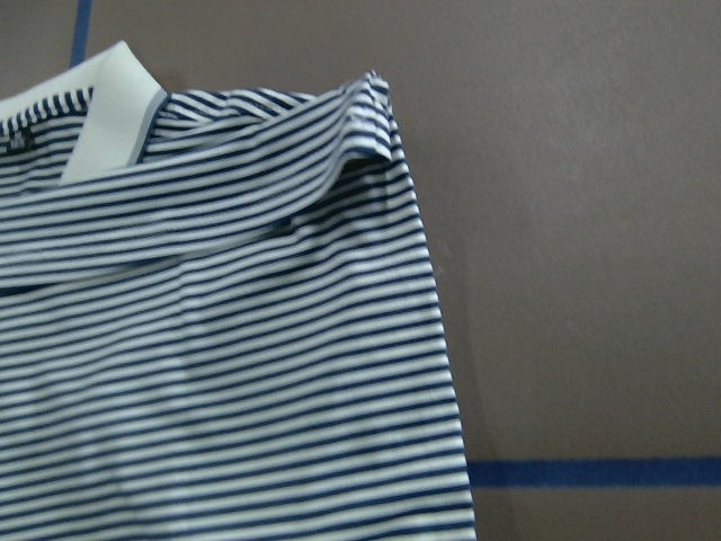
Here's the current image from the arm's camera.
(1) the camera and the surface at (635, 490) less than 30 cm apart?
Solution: yes
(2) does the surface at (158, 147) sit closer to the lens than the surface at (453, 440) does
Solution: no
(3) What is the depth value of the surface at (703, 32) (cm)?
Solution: 22.0
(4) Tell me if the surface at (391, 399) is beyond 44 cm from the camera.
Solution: no
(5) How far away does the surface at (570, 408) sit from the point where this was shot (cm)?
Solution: 19.6
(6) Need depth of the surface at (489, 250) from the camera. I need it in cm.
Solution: 21.9
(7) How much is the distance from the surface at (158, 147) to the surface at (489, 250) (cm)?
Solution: 17.2
